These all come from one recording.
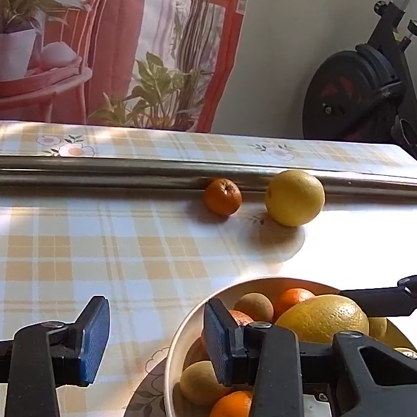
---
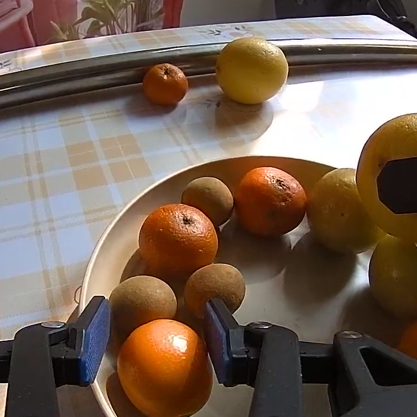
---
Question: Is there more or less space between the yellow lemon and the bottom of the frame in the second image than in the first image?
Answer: more

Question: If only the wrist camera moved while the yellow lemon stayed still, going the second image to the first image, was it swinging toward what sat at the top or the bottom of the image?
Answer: the top

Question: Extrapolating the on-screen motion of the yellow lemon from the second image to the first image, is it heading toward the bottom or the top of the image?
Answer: the bottom

